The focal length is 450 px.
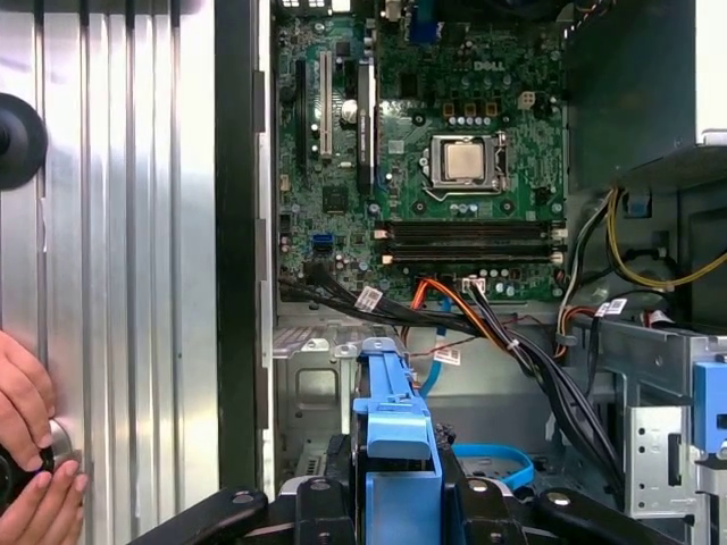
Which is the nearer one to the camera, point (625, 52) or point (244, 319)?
point (244, 319)

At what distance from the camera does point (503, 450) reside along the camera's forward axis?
10.88 inches

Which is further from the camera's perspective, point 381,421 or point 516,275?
point 516,275

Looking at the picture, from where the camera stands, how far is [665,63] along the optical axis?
0.880ft

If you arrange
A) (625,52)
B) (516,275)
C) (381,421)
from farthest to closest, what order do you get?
(516,275) > (625,52) > (381,421)

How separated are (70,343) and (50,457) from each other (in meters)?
0.096

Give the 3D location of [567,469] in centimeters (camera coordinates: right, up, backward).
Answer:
(17.6, -16.4, -38.3)

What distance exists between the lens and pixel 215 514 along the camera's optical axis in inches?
3.89

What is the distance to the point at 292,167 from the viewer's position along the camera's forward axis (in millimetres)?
380

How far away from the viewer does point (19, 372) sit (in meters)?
0.364

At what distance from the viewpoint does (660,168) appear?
0.981 feet

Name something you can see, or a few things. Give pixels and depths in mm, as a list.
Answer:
- blue bracket [392,414]: 132 mm

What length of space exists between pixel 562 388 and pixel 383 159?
0.740ft

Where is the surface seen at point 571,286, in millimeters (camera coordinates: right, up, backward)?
(175, -7, -375)

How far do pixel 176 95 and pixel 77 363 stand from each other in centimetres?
25.5

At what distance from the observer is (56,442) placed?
0.396 metres

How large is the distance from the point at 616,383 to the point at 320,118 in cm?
34.0

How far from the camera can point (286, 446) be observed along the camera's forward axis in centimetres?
39.2
